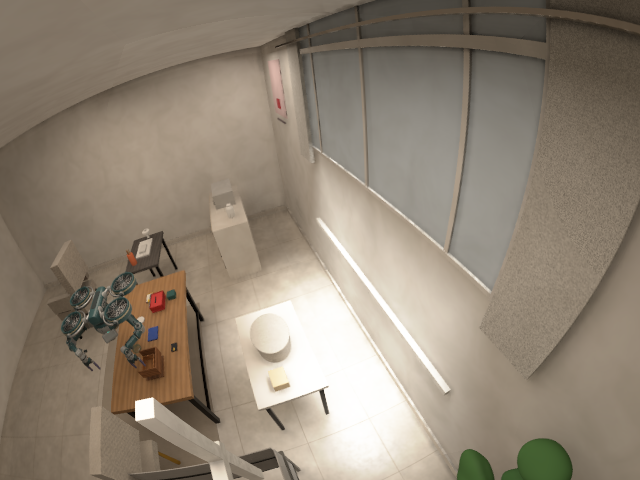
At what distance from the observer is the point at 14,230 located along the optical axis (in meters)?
3.285

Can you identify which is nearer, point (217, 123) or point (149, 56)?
point (149, 56)

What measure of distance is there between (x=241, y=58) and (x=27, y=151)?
3.973 metres

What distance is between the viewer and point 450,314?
1.437 m

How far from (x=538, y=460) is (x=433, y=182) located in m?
1.206

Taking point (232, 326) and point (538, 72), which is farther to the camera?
point (232, 326)

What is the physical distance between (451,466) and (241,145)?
5014 mm

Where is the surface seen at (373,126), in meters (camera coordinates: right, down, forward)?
(0.315, -0.667, 1.591)

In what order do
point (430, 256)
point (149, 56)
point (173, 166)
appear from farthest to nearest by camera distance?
point (173, 166) → point (149, 56) → point (430, 256)

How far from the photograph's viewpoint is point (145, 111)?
3.555m

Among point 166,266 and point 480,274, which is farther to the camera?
point 166,266

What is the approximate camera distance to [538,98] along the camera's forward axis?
609 millimetres

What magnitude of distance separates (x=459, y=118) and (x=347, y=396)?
2.516 meters

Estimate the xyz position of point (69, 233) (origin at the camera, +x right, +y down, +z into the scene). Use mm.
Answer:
(-4599, -119, 3904)

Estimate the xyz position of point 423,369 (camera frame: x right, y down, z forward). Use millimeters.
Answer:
(768, 961, 1904)

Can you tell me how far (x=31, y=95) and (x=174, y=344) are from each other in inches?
87.17

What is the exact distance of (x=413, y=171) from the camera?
1.376m

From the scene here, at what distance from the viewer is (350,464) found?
1.939 m

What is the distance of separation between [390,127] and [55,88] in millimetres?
2156

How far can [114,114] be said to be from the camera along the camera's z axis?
3354mm

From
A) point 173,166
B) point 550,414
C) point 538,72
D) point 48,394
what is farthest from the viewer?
point 173,166

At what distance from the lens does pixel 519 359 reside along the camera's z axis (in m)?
0.899

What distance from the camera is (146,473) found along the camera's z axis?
1160mm
